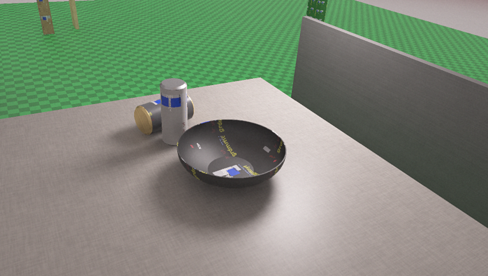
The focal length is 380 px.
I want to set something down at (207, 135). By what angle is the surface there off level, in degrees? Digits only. 51
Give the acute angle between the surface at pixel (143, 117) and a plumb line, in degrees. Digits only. 0
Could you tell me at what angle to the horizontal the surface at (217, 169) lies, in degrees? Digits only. 0
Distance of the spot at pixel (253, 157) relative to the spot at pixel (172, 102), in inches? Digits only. 7.6
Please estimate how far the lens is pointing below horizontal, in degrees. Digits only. 31
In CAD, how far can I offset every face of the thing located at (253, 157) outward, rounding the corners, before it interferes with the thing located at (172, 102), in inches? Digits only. 1.2
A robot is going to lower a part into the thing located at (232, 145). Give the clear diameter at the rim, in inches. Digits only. 7.9
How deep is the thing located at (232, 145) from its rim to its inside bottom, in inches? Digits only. 2.2
